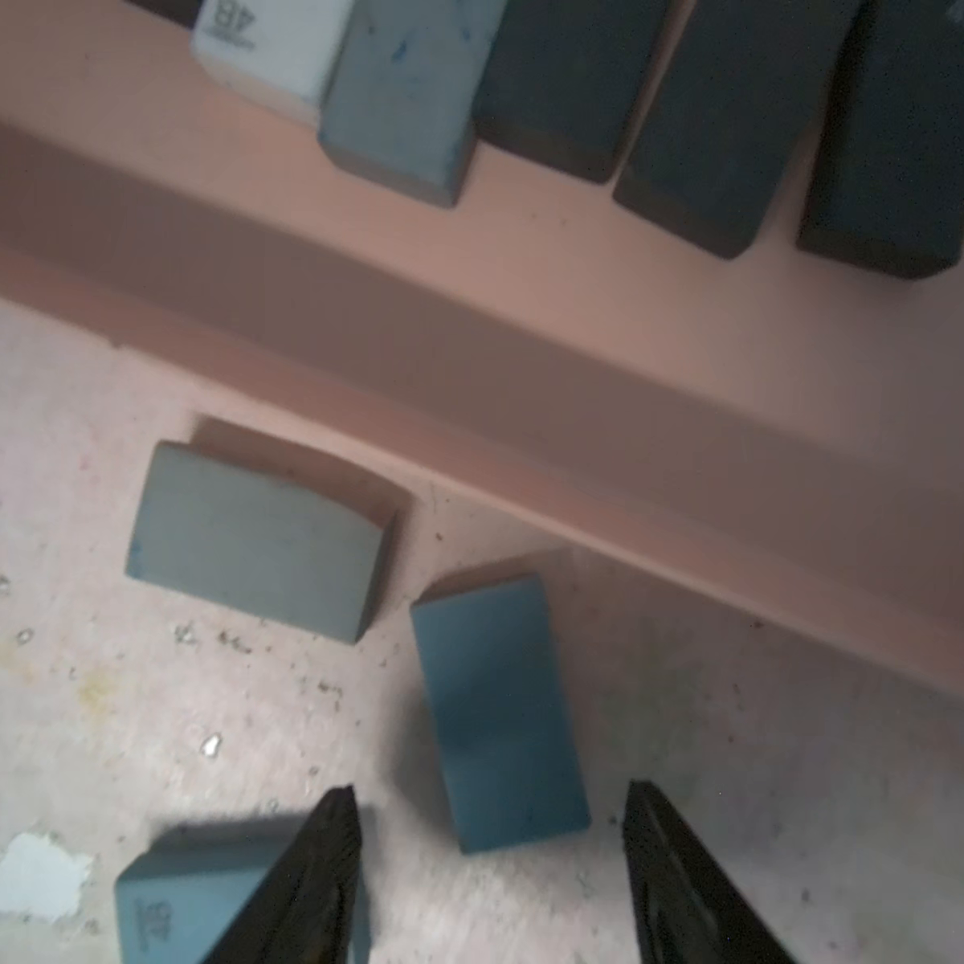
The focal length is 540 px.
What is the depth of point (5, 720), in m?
0.112
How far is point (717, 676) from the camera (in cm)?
10.7
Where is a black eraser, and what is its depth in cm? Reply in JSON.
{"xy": [929, 51], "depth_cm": 9.0}
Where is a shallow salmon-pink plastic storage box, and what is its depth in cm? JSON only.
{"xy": [939, 470], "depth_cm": 10.4}
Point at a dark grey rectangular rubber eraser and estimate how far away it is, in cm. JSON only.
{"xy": [757, 51], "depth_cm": 9.1}
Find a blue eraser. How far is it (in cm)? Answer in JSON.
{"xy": [484, 634], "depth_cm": 10.0}
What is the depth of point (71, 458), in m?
0.110
